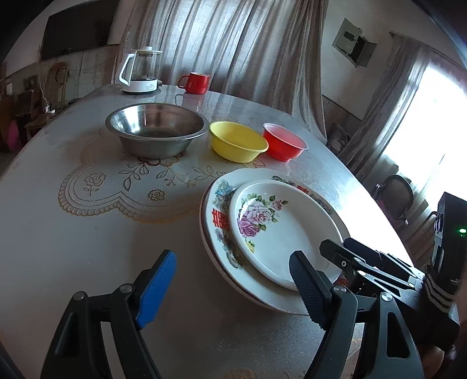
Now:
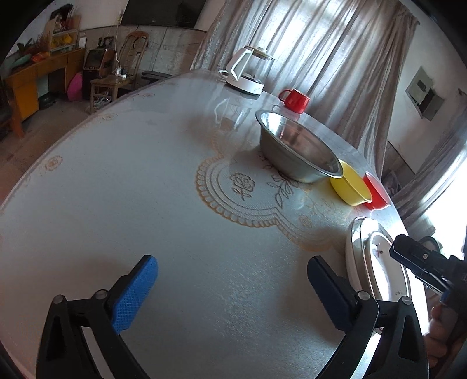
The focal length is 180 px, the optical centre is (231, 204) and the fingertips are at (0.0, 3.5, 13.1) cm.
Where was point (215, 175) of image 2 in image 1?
[73, 182]
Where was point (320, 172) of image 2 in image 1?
[176, 142]
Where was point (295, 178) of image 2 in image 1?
[156, 157]
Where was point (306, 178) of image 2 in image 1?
[166, 153]
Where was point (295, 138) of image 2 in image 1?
[159, 118]
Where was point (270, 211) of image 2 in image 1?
[114, 197]
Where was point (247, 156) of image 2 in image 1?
[110, 155]
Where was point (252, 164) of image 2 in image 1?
[111, 160]
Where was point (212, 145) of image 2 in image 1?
[78, 157]
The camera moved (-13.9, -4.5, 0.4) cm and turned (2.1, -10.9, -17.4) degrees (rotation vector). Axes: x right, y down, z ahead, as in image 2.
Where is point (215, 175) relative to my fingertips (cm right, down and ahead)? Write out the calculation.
Match in image 1: (73, 182)
Lens distortion: too large to triangulate
Estimated depth ~ 20.2 cm
Right of the camera = (x - centre x) * depth / focal length = (215 - 231) * 20.2 / 180 = -1.8 cm
Down from the camera = (y - centre y) * depth / focal length = (175 - 204) * 20.2 / 180 = -3.3 cm
From the fingertips = (right, down, depth) - fingertips = (-1.8, -3.3, 20.2) - (0.0, 3.5, 13.1) = (-1.8, -6.8, 7.1) cm
Between the fingers? no
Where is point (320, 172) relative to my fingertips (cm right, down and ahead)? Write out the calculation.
Match in image 1: (176, 142)
Lens distortion: too large to triangulate
Estimated depth ~ 22.6 cm
Right of the camera ~ 12.4 cm
Down from the camera ~ -4.4 cm
From the fingertips = (right, down, depth) - fingertips = (12.4, -4.4, 22.6) - (0.0, 3.5, 13.1) = (12.4, -7.9, 9.5) cm
Between the fingers? no
